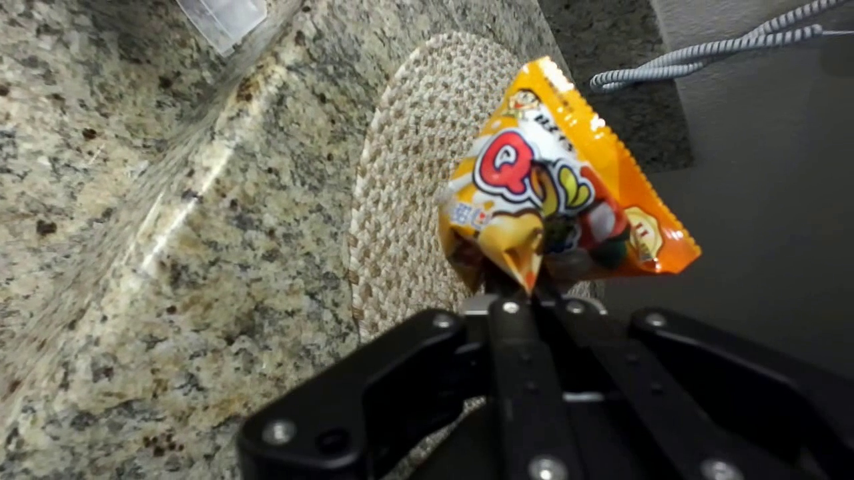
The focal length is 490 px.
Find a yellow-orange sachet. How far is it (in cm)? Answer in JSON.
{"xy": [534, 181], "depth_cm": 14.4}
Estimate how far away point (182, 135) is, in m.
0.30
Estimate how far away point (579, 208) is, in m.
0.14
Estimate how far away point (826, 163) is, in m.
0.59
